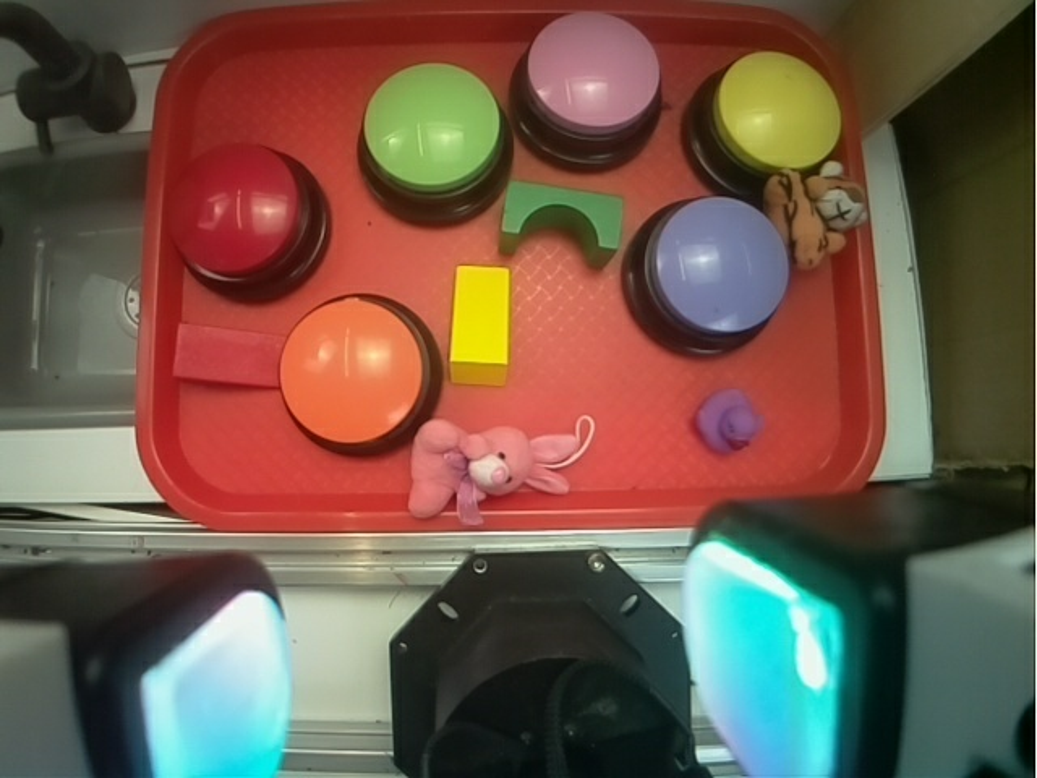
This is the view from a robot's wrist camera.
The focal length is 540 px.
Width of the block greater than 4.6cm? (Y/N)
=> N
Depth estimate for the block, please.
=> ~27.8cm
Whats the length of the block
=> ~6.4cm
